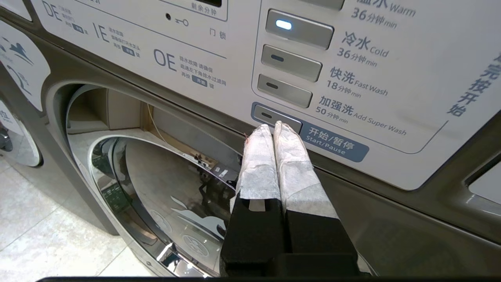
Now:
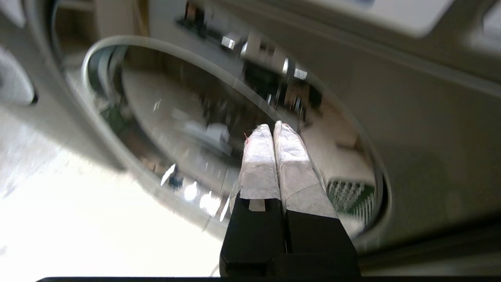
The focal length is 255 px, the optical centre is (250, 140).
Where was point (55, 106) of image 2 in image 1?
[58, 172]
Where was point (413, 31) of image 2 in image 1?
[403, 182]
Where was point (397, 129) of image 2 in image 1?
[396, 254]
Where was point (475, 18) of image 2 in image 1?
[459, 182]
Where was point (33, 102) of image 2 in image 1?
[38, 165]
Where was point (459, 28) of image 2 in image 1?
[446, 187]
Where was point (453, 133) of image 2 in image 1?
[456, 268]
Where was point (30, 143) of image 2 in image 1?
[27, 201]
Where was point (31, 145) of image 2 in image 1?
[27, 204]
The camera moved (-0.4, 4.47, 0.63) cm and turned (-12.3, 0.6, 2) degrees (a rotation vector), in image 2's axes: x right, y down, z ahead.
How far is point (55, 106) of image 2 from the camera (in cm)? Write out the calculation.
In image 1: (58, 172)
Lens distortion: small
Corrected for the turn = (58, 172) rotated by (12.3, -0.6, -2) degrees = (55, 124)
Disparity in y = 124 - 106 = 18 px
Pixels from centre = 124 - 140 = -16 px
Depth = (focal length * move down - pixels from centre * move ahead) / disparity = (255 * 4.47 - (-16) * 0.63) / 18 = (1139.85 - (-10.08)) / 18 = 1149.93 / 18 = 63.9 cm
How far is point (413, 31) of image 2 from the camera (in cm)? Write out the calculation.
In image 1: (403, 182)
Lens distortion: small
Corrected for the turn = (403, 182) rotated by (12.3, -0.6, -2) degrees = (398, 122)
Disparity in y = 122 - 31 = 91 px
Pixels from centre = 122 - 140 = -18 px
Depth = (focal length * move down - pixels from centre * move ahead) / disparity = (255 * 4.47 - (-18) * 0.63) / 91 = (1139.85 - (-11.34)) / 91 = 1151.19 / 91 = 12.7 cm
